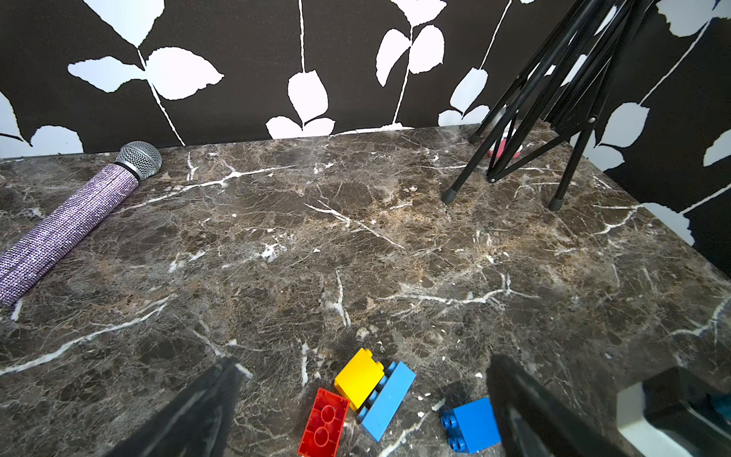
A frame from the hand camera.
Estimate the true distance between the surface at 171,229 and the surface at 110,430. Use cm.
Approximately 21.3cm.
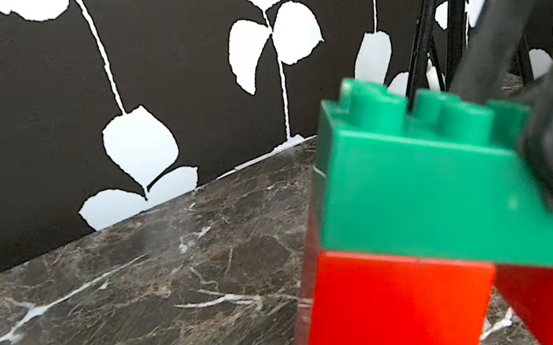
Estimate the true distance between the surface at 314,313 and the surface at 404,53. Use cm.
Approximately 70.3cm.
